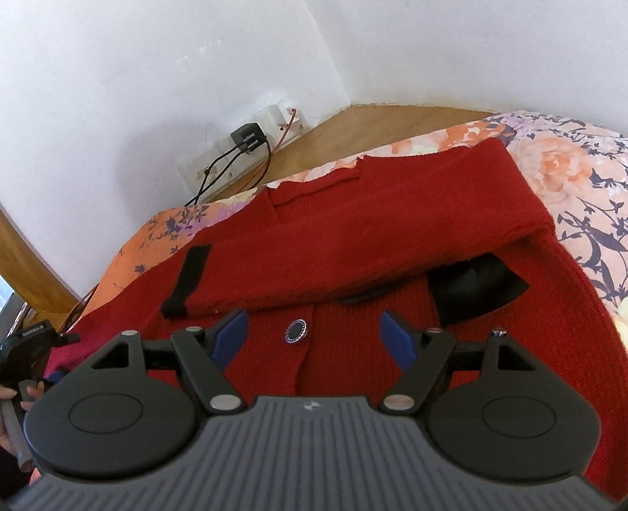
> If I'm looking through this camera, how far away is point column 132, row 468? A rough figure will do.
3 centimeters
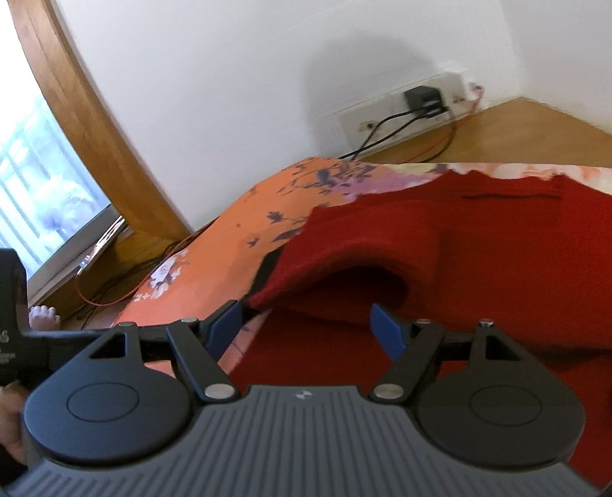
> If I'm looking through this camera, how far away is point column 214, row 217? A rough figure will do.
51 centimeters
